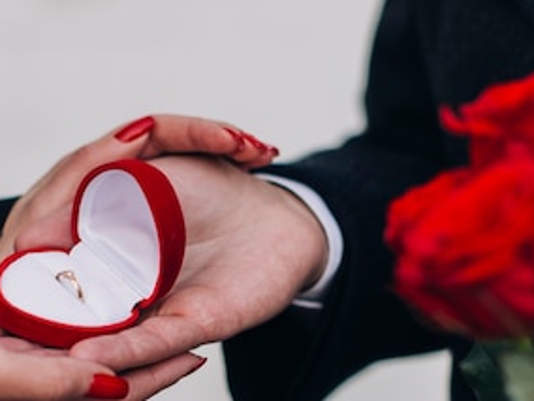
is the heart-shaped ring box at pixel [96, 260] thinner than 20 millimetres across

no

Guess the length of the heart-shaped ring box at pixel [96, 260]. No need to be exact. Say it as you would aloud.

eighty-nine millimetres

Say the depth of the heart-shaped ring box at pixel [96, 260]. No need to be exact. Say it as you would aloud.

seven hundred seventy-three millimetres

